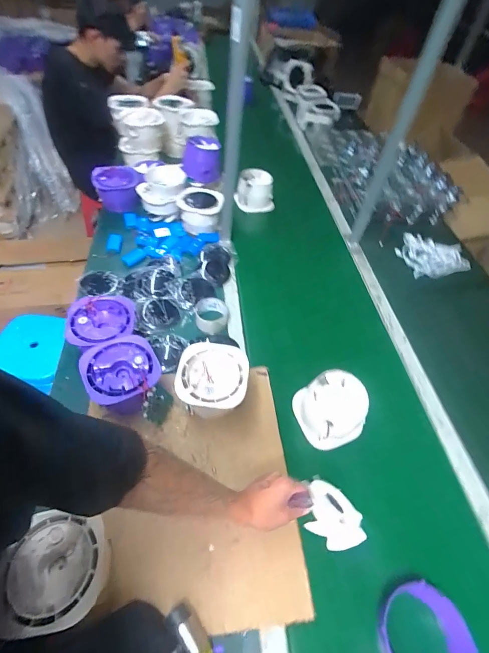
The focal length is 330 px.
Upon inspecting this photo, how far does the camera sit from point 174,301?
2.938 ft

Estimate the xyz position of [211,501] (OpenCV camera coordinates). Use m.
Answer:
(-0.044, 0.230, 0.434)

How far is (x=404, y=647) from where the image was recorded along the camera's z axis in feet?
1.763

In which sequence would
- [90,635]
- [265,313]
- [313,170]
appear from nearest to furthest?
[90,635] → [265,313] → [313,170]

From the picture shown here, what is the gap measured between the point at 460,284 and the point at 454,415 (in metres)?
0.400

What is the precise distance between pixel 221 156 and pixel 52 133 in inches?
54.21

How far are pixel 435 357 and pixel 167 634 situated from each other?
3.003 feet

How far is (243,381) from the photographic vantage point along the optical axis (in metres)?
0.659

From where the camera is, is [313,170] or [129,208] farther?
[313,170]

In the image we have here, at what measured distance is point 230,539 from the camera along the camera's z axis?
569 millimetres

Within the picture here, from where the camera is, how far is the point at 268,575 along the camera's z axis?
541 millimetres

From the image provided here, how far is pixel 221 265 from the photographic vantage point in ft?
3.313

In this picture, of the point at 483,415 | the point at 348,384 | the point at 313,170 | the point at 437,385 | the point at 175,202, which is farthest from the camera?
the point at 313,170

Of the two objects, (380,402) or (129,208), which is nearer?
(380,402)

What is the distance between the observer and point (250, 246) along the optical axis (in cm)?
127.7

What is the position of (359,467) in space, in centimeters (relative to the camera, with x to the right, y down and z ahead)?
(30.0, 36.7, 86.3)

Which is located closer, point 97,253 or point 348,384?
point 348,384

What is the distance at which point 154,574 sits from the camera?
537 mm

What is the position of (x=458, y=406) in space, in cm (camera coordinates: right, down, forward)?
(58.5, 22.0, 90.5)

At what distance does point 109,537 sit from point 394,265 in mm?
1128

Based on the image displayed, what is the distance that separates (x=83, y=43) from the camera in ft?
4.182

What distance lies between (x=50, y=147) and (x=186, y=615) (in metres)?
2.324

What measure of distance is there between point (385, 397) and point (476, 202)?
1795 mm
